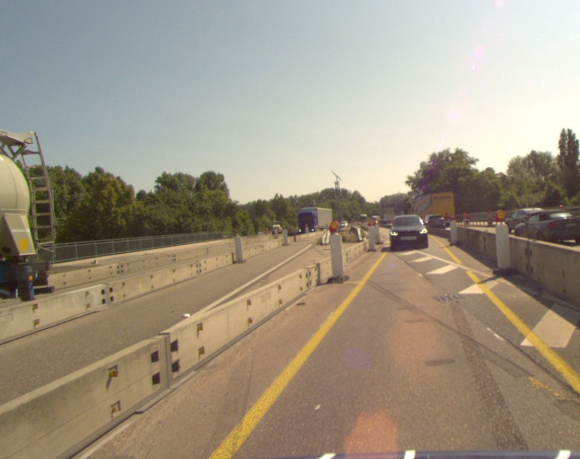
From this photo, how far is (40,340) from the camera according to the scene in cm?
917

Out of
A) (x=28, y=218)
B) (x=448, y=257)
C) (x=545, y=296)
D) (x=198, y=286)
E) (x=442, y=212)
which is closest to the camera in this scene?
(x=545, y=296)

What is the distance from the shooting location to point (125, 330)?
29.8 ft

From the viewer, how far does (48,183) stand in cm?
1176

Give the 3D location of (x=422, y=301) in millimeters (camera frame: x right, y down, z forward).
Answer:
(2673, 1427, 8654)

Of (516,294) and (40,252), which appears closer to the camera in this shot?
(516,294)

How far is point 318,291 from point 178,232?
182ft

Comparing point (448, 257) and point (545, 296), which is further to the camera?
point (448, 257)

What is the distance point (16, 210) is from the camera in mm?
10604

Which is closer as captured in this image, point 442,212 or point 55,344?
point 55,344

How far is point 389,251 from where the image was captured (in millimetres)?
22508

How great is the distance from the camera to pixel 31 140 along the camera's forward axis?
11.3 meters

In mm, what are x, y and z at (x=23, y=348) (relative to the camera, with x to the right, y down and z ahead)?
(-3941, 1873, 8692)

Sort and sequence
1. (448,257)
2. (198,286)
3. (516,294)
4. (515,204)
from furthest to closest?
1. (515,204)
2. (448,257)
3. (198,286)
4. (516,294)

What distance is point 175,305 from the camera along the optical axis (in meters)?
11.3

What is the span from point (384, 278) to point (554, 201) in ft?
201

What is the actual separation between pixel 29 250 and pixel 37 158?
199 centimetres

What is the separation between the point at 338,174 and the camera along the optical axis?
45.8 metres

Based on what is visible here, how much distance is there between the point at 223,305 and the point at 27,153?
508 cm

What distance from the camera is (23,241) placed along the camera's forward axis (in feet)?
35.9

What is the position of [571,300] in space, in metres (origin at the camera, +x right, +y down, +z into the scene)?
(4.33, 1.11, 6.17)

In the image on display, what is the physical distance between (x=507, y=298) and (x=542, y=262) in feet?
3.56

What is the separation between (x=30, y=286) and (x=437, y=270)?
1007 cm
